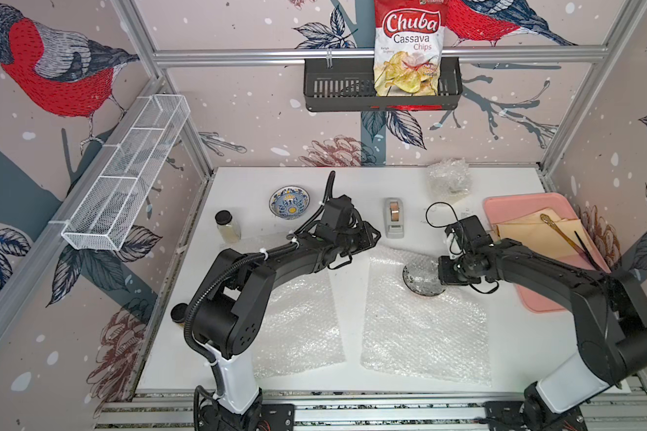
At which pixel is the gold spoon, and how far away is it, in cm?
(543, 216), 108.4 cm
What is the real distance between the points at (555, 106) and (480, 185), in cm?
32.5
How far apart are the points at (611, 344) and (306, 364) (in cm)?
60.7
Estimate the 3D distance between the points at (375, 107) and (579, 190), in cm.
70.3
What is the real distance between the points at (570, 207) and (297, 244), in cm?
89.6
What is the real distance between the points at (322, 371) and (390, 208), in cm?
46.8
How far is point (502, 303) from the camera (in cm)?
90.5
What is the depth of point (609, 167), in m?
0.943
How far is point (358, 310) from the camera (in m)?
0.904
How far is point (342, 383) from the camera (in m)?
0.820
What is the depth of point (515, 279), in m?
0.630
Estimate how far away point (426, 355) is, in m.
0.835
